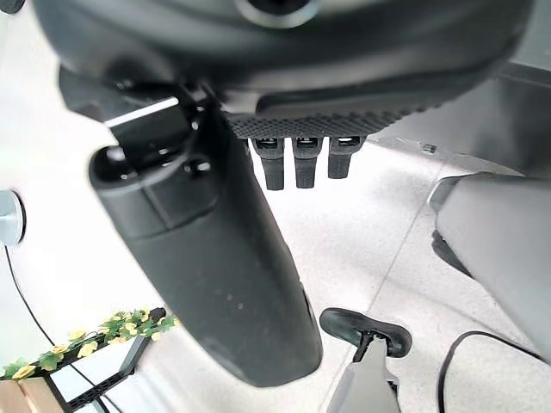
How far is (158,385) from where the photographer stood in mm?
812

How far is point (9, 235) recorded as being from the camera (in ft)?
3.583

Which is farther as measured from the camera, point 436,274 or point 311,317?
point 436,274

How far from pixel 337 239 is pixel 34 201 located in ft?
3.909

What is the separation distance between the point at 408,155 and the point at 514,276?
36.9 cm

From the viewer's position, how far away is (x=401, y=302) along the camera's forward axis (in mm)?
539

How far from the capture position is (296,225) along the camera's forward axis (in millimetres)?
614

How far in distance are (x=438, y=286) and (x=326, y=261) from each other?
0.223 metres

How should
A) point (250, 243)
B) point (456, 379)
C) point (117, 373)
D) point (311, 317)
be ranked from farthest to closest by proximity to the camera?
point (117, 373), point (456, 379), point (311, 317), point (250, 243)

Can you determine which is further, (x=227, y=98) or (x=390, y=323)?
(x=390, y=323)

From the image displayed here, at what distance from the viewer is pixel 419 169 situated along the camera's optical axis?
518 mm

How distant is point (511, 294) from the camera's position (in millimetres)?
211

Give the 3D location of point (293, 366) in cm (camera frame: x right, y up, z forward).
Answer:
(0.6, -6.0, 10.1)

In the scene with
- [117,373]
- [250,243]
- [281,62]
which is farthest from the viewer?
[117,373]

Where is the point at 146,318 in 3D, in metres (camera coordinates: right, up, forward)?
(-0.340, -0.274, 0.672)

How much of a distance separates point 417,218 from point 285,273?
1.700 feet

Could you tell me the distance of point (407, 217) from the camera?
0.527 metres

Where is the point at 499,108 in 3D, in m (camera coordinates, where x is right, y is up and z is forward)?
(0.182, 0.086, 0.211)

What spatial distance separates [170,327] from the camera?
2.333ft

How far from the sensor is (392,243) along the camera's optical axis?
539mm

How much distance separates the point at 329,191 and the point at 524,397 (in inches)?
21.03

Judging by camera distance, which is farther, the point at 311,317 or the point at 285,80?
the point at 311,317

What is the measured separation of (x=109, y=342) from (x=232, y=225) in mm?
789
